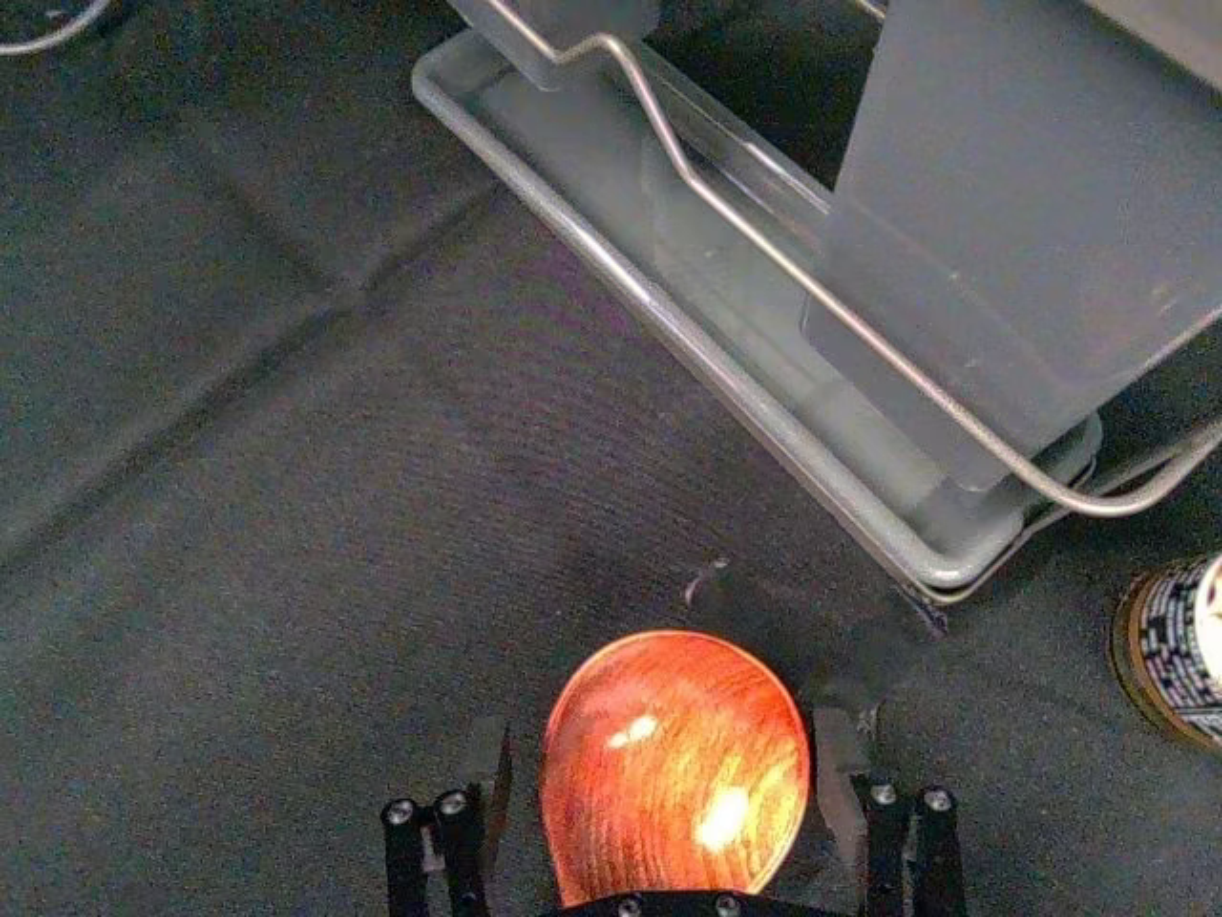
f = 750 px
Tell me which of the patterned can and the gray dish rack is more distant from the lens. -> the gray dish rack
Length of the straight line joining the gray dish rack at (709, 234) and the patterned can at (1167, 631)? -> around 0.156 m
